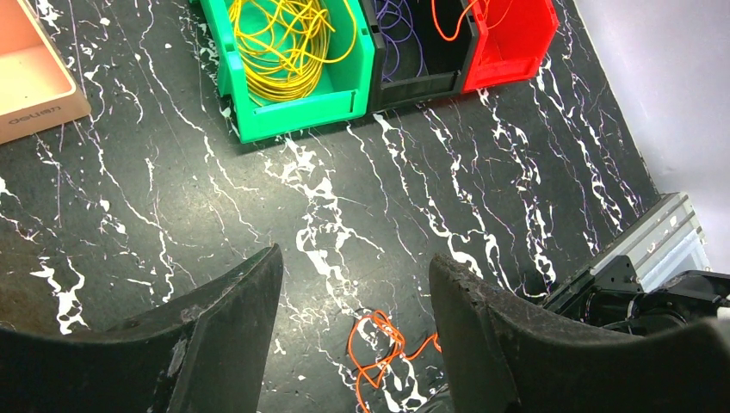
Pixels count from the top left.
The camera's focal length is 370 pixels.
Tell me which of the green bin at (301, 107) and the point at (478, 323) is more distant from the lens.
green bin at (301, 107)
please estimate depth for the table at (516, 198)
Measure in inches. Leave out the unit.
18.1
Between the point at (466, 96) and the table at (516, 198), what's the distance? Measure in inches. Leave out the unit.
5.5
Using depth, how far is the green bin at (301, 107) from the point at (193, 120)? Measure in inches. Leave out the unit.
3.8
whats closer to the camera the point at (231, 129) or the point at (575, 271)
point at (231, 129)
